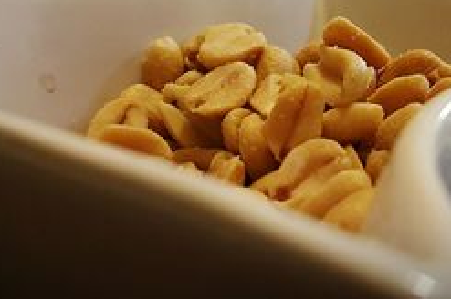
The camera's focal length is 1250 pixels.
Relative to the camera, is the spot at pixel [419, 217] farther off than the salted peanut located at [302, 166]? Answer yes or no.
No.
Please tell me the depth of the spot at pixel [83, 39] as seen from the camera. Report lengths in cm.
Roughly 23.5 cm.
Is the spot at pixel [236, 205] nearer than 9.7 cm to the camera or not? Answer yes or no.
No.
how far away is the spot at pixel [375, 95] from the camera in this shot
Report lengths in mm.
Roughly 218 mm.
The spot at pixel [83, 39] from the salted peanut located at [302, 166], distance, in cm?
Roughly 5.8 cm.
